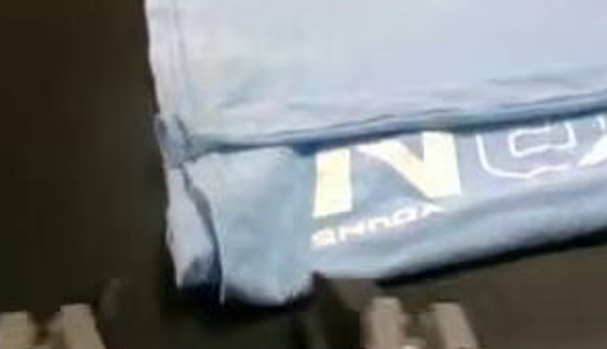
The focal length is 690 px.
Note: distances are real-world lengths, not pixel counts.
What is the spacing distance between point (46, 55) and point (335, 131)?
0.18m

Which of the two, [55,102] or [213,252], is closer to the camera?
[213,252]

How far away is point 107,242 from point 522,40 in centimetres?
22.3

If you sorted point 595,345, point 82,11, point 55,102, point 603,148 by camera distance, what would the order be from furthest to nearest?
1. point 82,11
2. point 55,102
3. point 603,148
4. point 595,345

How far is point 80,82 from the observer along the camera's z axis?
1.146ft

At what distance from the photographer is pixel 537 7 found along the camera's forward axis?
1.221 feet

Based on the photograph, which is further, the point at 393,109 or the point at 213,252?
the point at 393,109

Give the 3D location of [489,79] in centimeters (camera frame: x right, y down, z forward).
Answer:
(8.4, -4.4, 33.0)

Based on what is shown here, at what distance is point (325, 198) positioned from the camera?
28.3cm

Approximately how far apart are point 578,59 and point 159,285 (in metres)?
0.22

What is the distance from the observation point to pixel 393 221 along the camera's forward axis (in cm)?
27.3

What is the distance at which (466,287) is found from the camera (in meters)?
0.26

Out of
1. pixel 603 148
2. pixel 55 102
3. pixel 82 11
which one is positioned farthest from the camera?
pixel 82 11

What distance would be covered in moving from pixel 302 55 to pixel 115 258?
141mm

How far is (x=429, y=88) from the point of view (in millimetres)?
325

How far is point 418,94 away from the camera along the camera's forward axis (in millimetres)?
322

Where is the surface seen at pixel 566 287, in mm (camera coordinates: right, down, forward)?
(92, 40, 265)

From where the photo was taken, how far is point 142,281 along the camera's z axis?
0.27 m

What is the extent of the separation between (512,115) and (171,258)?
0.519ft

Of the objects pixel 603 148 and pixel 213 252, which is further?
pixel 603 148

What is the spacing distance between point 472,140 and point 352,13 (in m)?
0.11

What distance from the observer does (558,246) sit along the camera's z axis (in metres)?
0.28

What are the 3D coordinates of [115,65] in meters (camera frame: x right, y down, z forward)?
(-0.102, -0.059, 0.358)
